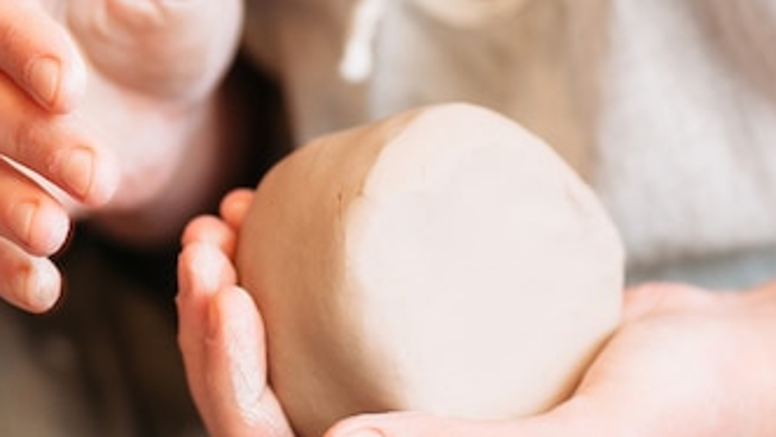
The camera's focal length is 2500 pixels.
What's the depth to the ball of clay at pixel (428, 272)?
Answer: 587 mm
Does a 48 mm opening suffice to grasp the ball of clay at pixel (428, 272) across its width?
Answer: No
